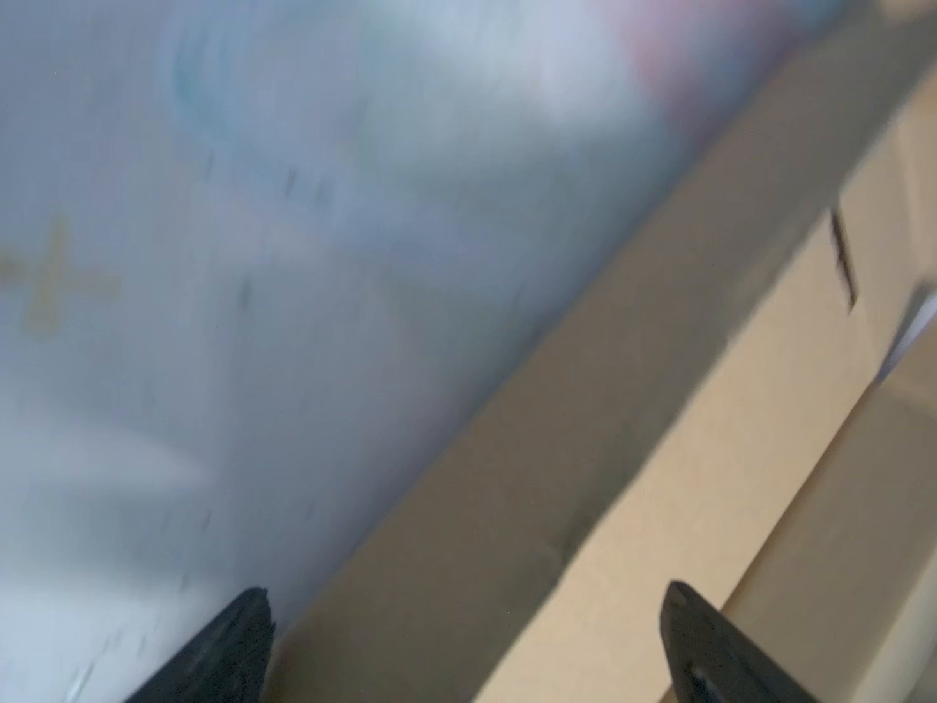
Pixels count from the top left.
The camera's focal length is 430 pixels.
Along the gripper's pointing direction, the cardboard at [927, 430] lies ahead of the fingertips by 0.118 m.
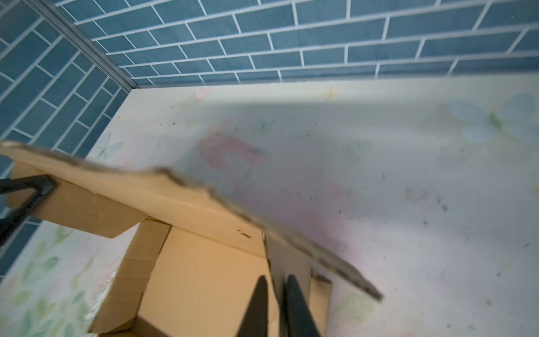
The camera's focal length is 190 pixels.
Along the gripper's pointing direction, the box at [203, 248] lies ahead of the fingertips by 0.178 m.
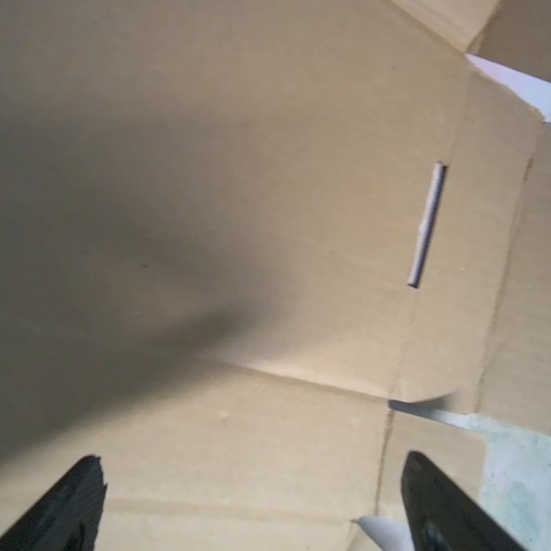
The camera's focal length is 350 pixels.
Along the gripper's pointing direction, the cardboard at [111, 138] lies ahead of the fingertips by 0.068 m.
